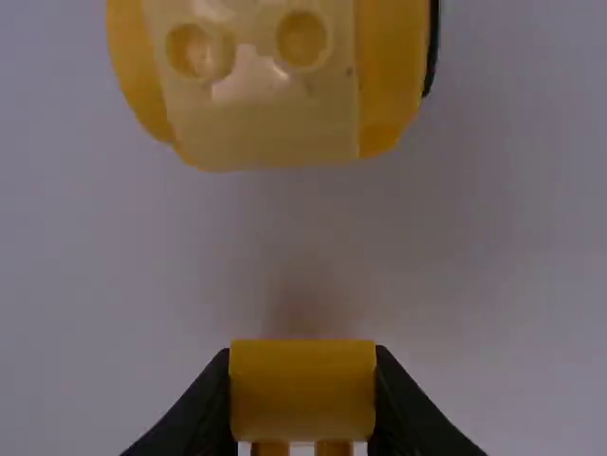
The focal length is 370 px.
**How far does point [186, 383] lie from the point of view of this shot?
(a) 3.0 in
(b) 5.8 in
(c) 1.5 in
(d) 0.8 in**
b

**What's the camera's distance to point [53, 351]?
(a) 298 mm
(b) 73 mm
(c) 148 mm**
c

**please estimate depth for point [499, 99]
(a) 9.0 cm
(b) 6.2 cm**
a

